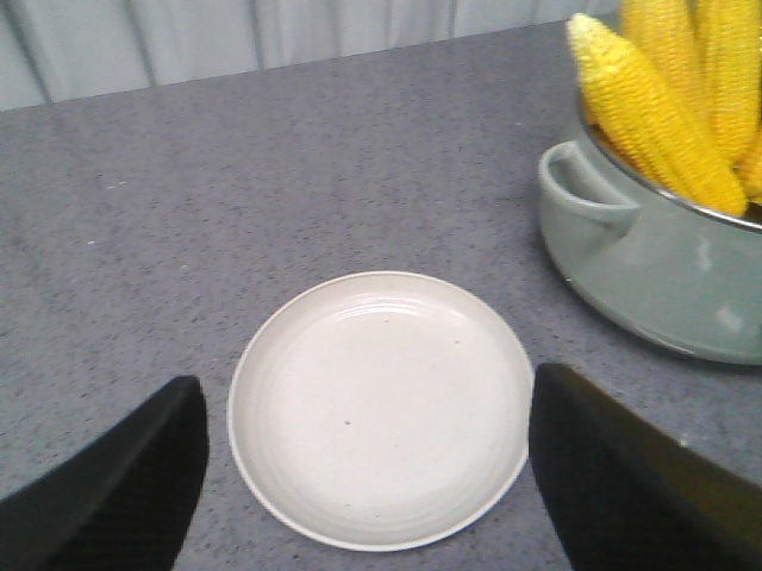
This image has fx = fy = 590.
<question>Which direction, left or right, in the camera's frame, would you tell someone to slide the gripper so it sits level with the corn at pixel (638,112) side to side?
A) right B) left</question>
<answer>A)</answer>
<question>If you had to nudge the corn at pixel (638,112) into the gripper's reach, which direction, right or left, in the camera frame would you nudge it?
A) left B) right</question>
<answer>A)</answer>
